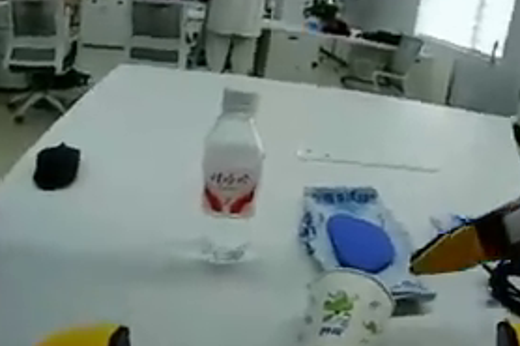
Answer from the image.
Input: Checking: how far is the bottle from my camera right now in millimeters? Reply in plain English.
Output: About 339 mm.
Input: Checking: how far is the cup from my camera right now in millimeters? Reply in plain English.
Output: The cup sits about 276 mm away.
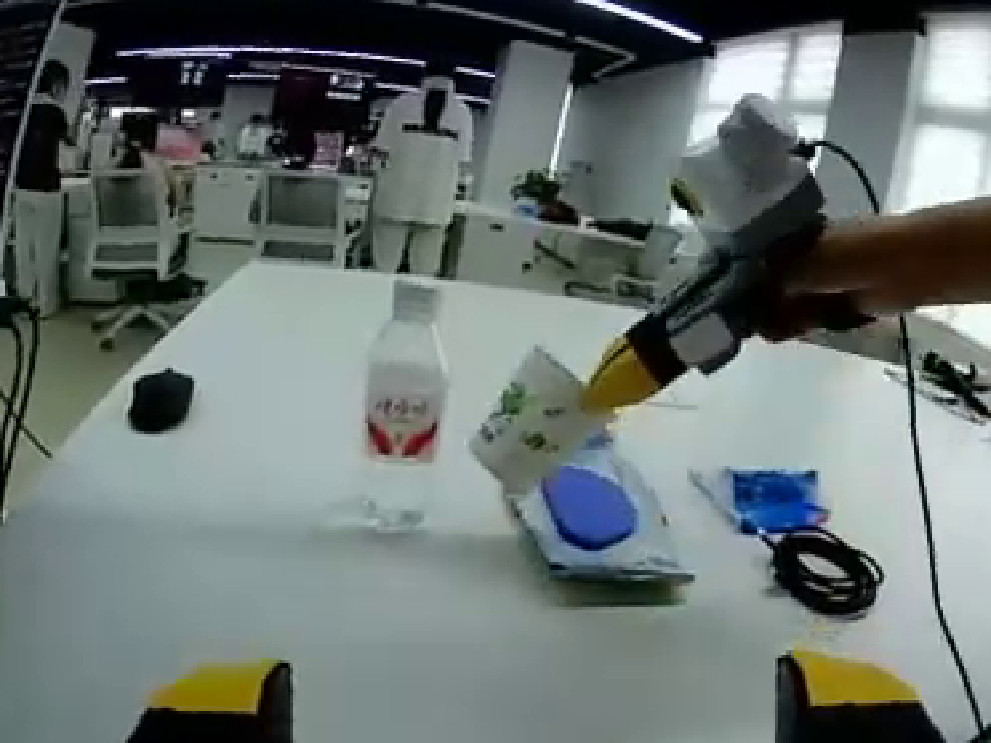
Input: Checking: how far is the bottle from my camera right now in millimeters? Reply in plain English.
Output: About 340 mm.
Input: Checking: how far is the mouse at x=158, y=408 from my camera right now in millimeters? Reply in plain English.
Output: The mouse at x=158, y=408 sits about 428 mm away.
